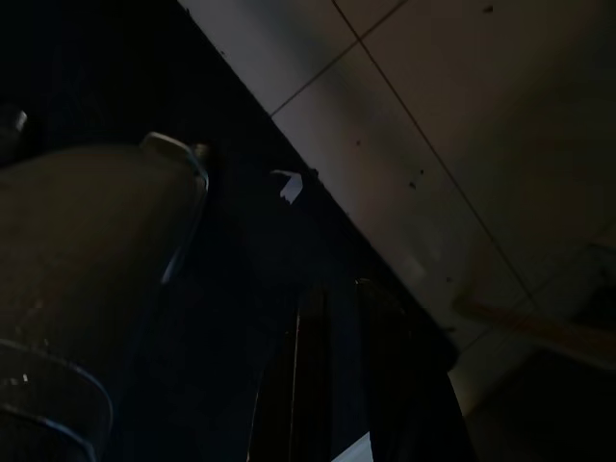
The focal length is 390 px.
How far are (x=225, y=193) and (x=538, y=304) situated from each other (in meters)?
0.624

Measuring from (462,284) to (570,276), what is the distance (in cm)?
25.5

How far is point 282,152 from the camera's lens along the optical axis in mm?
597

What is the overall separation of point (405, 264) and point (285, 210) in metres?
0.223

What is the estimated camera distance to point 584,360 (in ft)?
1.456

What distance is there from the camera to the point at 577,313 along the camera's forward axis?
0.774m

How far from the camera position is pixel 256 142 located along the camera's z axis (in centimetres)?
59.0

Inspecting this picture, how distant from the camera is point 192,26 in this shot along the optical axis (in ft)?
1.808

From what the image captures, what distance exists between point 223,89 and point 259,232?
21.9 cm

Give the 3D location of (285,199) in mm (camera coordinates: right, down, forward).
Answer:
(-36, -42, 610)

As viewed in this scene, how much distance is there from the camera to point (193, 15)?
54.7cm

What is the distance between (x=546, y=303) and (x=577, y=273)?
92 mm

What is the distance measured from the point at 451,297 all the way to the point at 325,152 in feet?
1.117

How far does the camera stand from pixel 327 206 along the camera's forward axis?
2.036 feet

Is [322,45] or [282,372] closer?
[282,372]

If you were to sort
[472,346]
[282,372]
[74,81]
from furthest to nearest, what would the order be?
[472,346] → [74,81] → [282,372]

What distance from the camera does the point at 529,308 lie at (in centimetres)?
74.5

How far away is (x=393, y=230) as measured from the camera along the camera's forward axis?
0.642 m

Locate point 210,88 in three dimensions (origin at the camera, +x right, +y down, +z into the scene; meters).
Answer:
(-0.143, -0.202, 0.569)

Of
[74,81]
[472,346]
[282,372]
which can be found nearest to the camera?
[282,372]

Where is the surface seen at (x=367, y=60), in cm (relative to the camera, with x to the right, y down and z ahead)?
(8.9, -25.1, 58.9)

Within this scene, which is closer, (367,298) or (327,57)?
(367,298)
